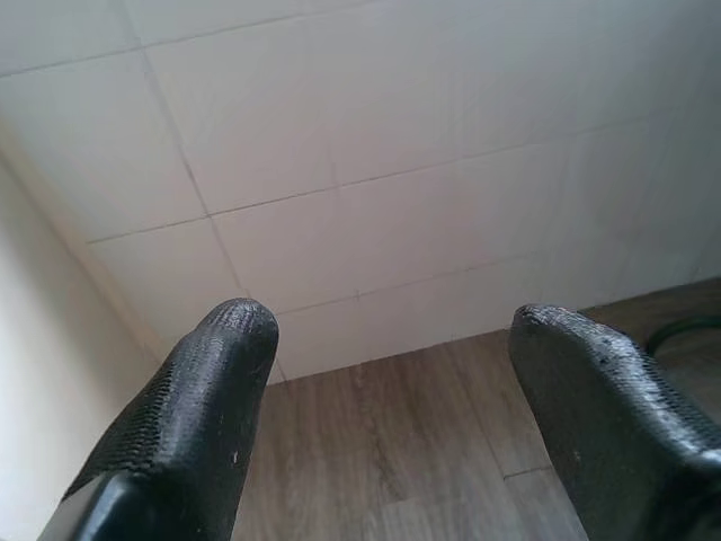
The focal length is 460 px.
I'd like the distance from the camera to the spot at pixel 319,271.
81.3 cm
How much distance separates the camera from the spot at pixel 250,151?
64.5 cm
Please report the distance between the lens and the spot at pixel 404,21.
56.9 cm
Less than 100 cm between the lens and the spot at pixel 20,104?
Yes
Which one is farther, camera-wise: the spot at pixel 143,106 or the spot at pixel 652,239?
The spot at pixel 652,239
Report the depth value at the spot at pixel 145,109.
58.3 cm
I want to know how far the spot at pixel 652,239 is from the spot at pixel 20,104.
106.2 cm
